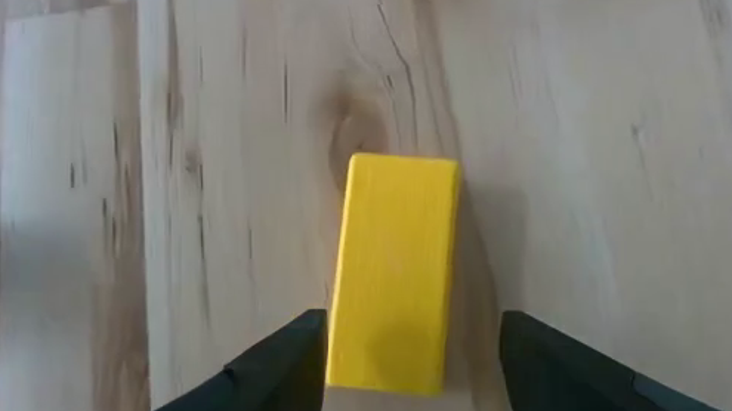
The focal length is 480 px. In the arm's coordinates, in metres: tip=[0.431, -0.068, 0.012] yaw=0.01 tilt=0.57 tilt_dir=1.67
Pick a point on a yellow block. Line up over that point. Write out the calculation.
Yellow block: pixel (391, 274)
Where the gripper would land: (422, 335)
Gap right in the image ≈ -0.008 m
Gap up in the image ≈ 0.015 m
Image right, in the arm's axes = (cos(yaw), sin(yaw)) = (cos(0.01), sin(0.01)) = (1.000, 0.010)
Image up, in the arm's axes = (-sin(yaw), cos(yaw)) = (-0.010, 1.000)
Move = gap right · image right + gap up · image up = -0.008 · (1.000, 0.010) + 0.015 · (-0.010, 1.000) = (-0.008, 0.015) m
New position = tip + move = (0.431, -0.068) + (-0.008, 0.015) = (0.423, -0.053) m
Distance to move = √((-0.008)² + 0.015²) = 0.017 m
Lined up to begin with (within 0.02 m)? 0.017 < 0.02, so yes
